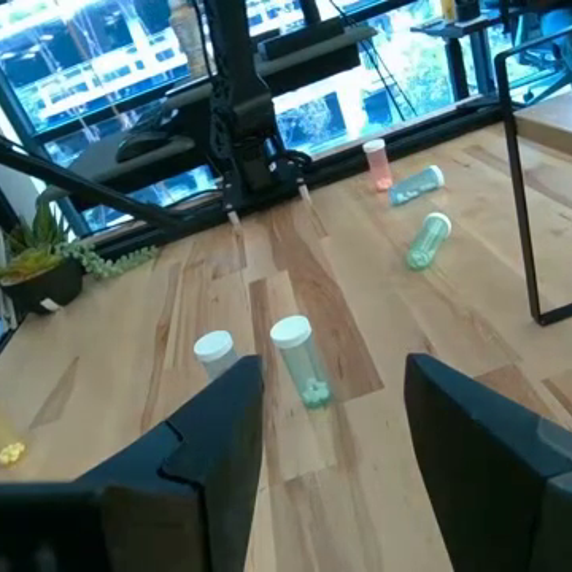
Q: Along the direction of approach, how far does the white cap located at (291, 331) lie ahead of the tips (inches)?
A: 8.1
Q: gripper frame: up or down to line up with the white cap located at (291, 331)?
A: down
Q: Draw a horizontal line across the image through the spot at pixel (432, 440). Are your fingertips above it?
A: Yes.
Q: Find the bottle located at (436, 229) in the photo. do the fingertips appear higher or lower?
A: Lower.
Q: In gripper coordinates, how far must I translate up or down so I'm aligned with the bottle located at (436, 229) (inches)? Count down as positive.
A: +2.5
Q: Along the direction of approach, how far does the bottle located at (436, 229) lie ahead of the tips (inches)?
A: 14.8
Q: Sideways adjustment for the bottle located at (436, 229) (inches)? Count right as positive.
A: +4.8
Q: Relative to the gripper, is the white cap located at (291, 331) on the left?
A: Yes.
